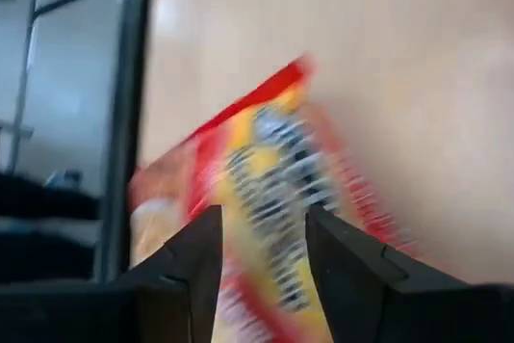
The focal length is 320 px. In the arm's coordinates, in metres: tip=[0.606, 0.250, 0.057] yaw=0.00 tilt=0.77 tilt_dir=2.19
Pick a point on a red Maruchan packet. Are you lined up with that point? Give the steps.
Red Maruchan packet: pixel (262, 163)
Going straight down, the gripper lands at: (280, 225)
Offset right in the image ~ -0.007 m
Offset up in the image ~ 0.025 m
Image right, in the arm's axes = (cos(yaw), sin(yaw)) = (cos(0.00), sin(0.00)) = (1.000, 0.000)
Image up, in the arm's axes = (-sin(yaw), cos(yaw)) = (0.000, 1.000)
Move = offset right * image right + offset up * image up = -0.007 * (1.000, 0.000) + 0.025 * (0.000, 1.000) = (-0.007, 0.025) m
Target = tip + move = (0.606, 0.250) + (-0.007, 0.025) = (0.599, 0.275) m
Distance to move = sqrt((-0.007)**2 + 0.025**2) = 0.026 m
Lined up (within 0.02 m)? 0.026 >= 0.02, so no
